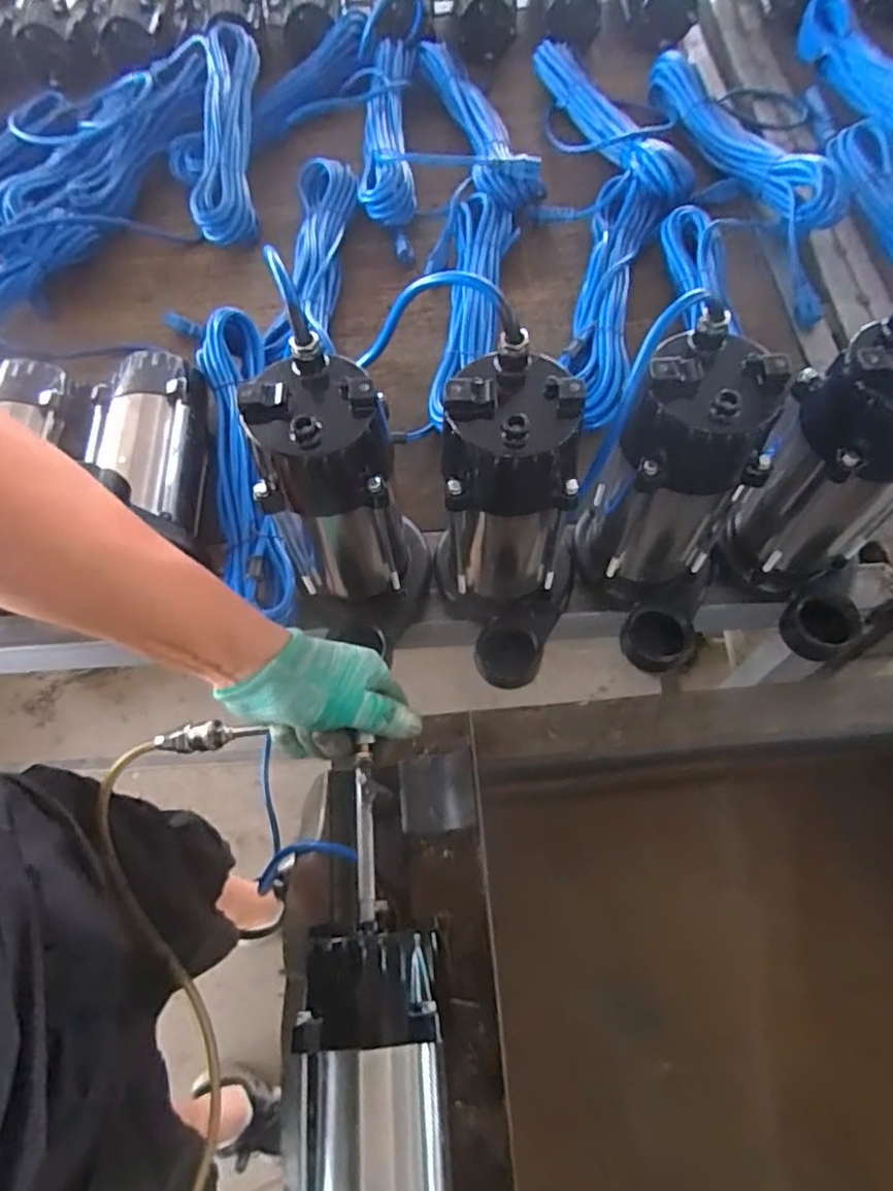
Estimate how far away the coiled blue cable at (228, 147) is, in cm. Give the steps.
Opposite edges: (226, 22), (223, 246)
Real size ≈ 28.6 cm
Size in pixels = sqrt((226 - 223)^2 + (246 - 22)^2) = 224 px
Focal length ≈ 660 px
Depth = focal length * real size / size in pixels = 660 * 28.6 / 224 = 84.3 cm
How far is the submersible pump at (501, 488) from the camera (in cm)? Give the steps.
Opposite edges: (521, 331), (499, 689)
Real size ≈ 27.1 cm
Size in pixels = sqrt((521 - 499)^2 + (689 - 331)^2) = 359 px
Depth = focal length * real size / size in pixels = 660 * 27.1 / 359 = 49.8 cm
